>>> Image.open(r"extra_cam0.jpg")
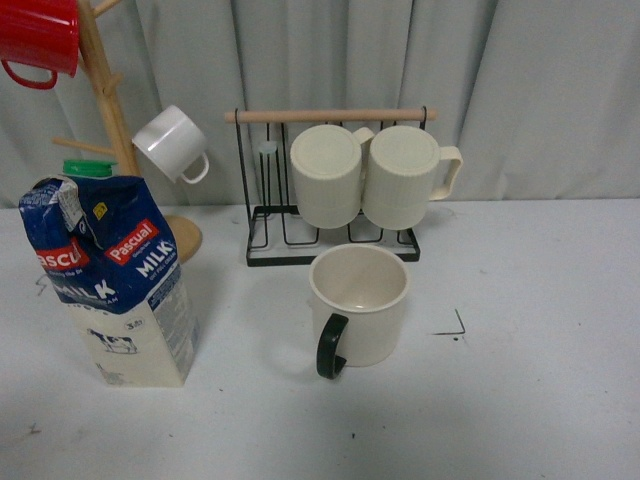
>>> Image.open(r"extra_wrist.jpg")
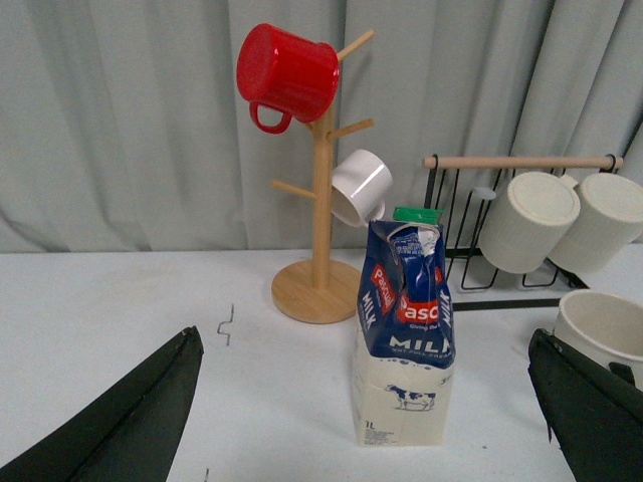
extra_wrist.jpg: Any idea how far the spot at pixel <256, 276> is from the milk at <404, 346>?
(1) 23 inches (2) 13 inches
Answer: 2
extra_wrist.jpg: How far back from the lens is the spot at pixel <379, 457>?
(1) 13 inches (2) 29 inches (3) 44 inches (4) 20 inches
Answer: 1
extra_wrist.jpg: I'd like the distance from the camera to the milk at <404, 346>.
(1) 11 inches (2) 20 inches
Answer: 1
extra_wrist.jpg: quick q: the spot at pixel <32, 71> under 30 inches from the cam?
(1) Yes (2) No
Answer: 1
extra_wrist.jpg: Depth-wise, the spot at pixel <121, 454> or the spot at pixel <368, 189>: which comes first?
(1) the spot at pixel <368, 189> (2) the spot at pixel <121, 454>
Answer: 2
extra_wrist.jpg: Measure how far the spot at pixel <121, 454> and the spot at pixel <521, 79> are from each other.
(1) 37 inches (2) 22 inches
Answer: 2
